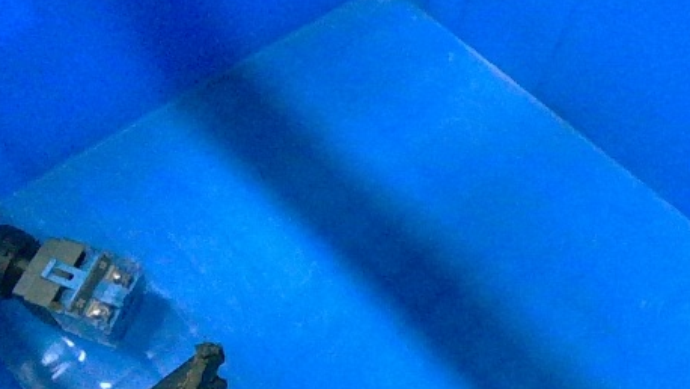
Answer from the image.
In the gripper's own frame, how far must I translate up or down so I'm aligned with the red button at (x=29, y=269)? down by 6.3 centimetres
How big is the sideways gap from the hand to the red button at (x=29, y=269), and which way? left by 17.1 centimetres
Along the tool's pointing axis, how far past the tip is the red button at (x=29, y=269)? 12.9 centimetres
